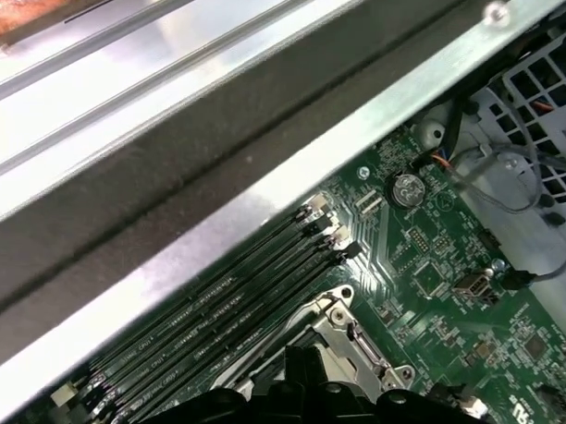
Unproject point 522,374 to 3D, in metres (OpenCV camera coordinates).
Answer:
(0.142, 0.096, 0.214)

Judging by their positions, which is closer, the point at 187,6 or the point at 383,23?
the point at 383,23

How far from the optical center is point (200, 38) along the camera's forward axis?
0.232 meters

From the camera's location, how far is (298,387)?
10.8 centimetres

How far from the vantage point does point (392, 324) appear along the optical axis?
204 millimetres

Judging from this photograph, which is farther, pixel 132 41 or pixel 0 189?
pixel 132 41

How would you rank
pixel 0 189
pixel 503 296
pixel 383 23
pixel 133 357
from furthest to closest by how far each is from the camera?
pixel 503 296
pixel 0 189
pixel 133 357
pixel 383 23

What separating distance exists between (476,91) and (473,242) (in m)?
0.104

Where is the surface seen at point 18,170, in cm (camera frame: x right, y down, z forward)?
(-14.7, -2.3, 20.0)

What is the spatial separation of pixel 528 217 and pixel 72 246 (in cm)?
28.3

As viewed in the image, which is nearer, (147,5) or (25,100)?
(25,100)

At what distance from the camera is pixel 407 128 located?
8.92 inches

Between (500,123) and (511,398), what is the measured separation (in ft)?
0.567

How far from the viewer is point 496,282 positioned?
0.221 meters

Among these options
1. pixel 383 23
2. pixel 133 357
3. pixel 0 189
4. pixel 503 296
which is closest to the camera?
pixel 383 23

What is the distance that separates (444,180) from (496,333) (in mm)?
96

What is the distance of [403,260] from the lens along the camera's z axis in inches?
8.33

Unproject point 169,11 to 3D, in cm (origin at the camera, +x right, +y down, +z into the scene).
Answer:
(-7.2, -12.8, 23.1)

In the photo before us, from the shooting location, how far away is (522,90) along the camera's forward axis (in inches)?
8.66

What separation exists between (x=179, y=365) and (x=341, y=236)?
0.103m

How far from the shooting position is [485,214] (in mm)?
242

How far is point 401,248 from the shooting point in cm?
21.3

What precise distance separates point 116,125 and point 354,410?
0.196 metres
